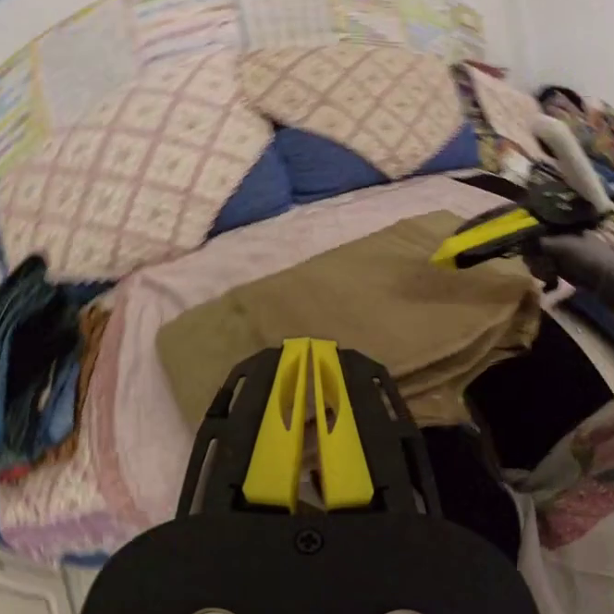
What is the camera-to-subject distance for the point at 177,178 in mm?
781

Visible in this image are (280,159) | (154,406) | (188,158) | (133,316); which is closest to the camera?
(154,406)

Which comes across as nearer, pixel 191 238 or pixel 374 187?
pixel 191 238

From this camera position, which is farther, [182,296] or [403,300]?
[182,296]

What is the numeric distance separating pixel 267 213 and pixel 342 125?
1.570 feet

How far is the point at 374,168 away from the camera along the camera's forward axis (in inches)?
40.43

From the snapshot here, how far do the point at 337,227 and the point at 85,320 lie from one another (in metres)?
0.846

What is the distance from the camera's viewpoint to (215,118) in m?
0.788

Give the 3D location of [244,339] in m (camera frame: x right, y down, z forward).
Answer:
(-0.112, 0.057, 0.457)

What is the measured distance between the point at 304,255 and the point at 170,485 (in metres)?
0.609

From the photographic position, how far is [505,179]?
1088 millimetres

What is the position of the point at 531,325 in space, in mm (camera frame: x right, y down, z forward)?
(387, 19, 348)

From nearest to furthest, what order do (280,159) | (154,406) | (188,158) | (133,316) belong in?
1. (154,406)
2. (133,316)
3. (188,158)
4. (280,159)

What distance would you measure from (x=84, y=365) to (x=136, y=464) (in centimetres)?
38.0

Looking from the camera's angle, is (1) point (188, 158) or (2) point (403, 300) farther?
(1) point (188, 158)

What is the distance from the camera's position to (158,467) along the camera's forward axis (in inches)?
13.76

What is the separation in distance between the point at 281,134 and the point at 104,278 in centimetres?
85.0

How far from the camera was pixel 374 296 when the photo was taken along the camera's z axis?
1.519ft

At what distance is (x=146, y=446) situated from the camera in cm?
36.8

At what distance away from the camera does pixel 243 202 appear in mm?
899

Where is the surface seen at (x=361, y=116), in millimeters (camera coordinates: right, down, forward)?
(216, -805, 931)

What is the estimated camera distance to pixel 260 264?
0.701m

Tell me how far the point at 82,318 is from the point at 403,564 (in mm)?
961
